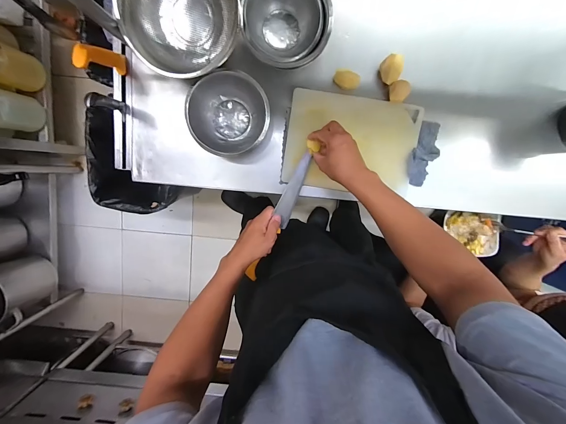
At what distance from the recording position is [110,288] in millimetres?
1586

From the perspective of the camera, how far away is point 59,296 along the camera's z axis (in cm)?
150.9

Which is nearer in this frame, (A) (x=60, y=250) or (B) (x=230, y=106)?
(B) (x=230, y=106)

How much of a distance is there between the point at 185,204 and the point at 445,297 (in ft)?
4.548

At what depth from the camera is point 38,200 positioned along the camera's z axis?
131.6 cm

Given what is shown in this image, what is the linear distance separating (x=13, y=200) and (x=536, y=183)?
2.036 meters

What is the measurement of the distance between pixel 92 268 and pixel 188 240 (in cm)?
60.7

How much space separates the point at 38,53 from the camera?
1196 millimetres

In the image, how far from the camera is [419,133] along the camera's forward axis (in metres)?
0.598

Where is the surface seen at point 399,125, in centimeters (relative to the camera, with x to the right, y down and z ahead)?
(26.0, -19.4, 59.3)

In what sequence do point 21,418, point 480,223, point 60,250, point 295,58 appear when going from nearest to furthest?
point 295,58
point 480,223
point 21,418
point 60,250

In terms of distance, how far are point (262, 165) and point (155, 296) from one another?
1.380m

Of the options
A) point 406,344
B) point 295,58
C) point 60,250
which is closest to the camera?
point 406,344

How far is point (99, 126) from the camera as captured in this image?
96.5cm

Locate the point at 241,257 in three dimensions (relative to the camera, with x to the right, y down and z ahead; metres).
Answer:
(-0.084, 0.093, 0.541)

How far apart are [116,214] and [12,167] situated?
0.505m

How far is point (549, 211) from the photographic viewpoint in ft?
2.271

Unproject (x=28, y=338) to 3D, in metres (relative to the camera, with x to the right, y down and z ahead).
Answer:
(-1.297, 0.644, 1.347)

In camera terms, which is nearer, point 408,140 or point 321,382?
point 321,382

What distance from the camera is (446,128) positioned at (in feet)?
2.648

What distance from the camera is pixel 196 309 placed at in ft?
1.547

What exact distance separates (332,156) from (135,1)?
0.471m
